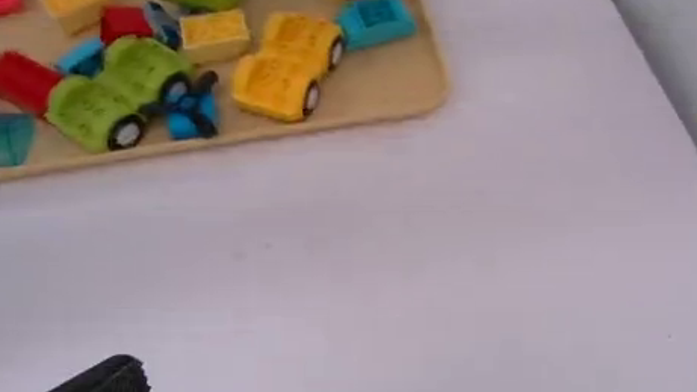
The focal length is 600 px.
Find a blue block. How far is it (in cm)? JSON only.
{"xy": [371, 21], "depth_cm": 48.3}
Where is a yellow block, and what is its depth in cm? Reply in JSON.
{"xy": [79, 2], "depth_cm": 46.8}
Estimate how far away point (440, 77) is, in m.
0.479
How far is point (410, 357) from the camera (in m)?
0.362
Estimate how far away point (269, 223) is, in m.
0.404
